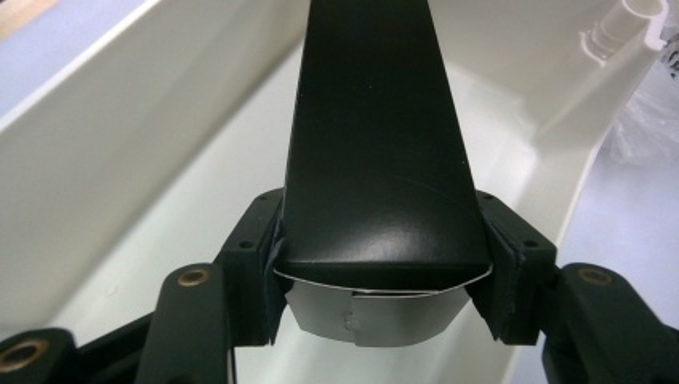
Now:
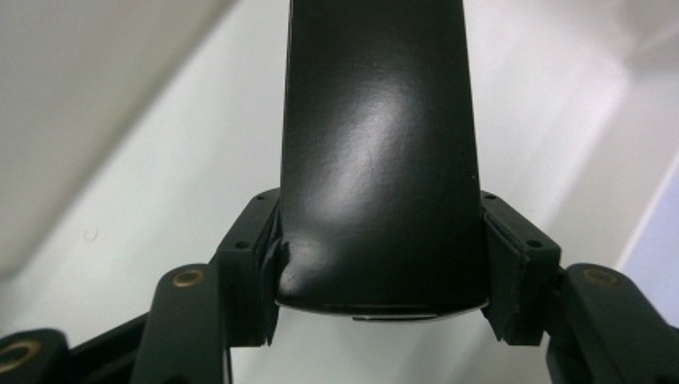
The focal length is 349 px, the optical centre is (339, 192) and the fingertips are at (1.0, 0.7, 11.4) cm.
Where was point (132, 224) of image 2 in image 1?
[146, 281]
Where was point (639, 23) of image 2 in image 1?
[537, 115]
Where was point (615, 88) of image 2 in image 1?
[527, 161]
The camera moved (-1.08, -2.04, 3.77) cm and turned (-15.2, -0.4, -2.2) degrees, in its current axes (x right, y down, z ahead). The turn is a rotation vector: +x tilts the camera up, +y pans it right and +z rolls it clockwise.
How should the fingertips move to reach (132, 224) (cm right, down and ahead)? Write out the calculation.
Same point in image 1: (146, 281)
Lens distortion: small
Without the rotation = (146, 281) rotated by (15.2, 0.4, 2.2) degrees = (153, 179)
Parallax in y = 179 - 224 = -45 px
Pixels from centre = 179 - 192 = -13 px
Depth = (focal length * move down - pixels from centre * move ahead) / parallax = (349 * (-2.04) - (-13) * 3.77) / (-45) = (-711.96 - (-49.01)) / (-45) = -662.95 / (-45) = 14.7 cm
Right of the camera = (x - centre x) * depth / focal length = (132 - 339) * 14.7 / 349 = -8.7 cm
Down from the camera = (y - centre y) * depth / focal length = (224 - 192) * 14.7 / 349 = 1.3 cm
From the fingertips = (right, down, depth) - fingertips = (-8.7, 1.3, 14.7) - (1.0, 0.7, 11.4) = (-9.7, 0.6, 3.3) cm
Would closing now pinch that exact spot? no
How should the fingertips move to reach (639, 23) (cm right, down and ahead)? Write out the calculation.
Same point in image 1: (537, 115)
Lens distortion: small
Without the rotation = (537, 115) rotated by (15.2, 0.4, 2.2) degrees = (565, 18)
Parallax in x = 565 - 639 = -74 px
Pixels from centre = 565 - 339 = 226 px
Depth = (focal length * move right - pixels from centre * move ahead) / parallax = (349 * (-1.08) - 226 * 3.77) / (-74) = (-376.92 - 852.02) / (-74) = -1228.94 / (-74) = 16.6 cm
Right of the camera = (x - centre x) * depth / focal length = (639 - 339) * 16.6 / 349 = 14.3 cm
Down from the camera = (y - centre y) * depth / focal length = (23 - 192) * 16.6 / 349 = -8.0 cm
From the fingertips = (right, down, depth) - fingertips = (14.3, -8.0, 16.6) - (1.0, 0.7, 11.4) = (13.3, -8.7, 5.2) cm
Would closing now pinch that exact spot? no
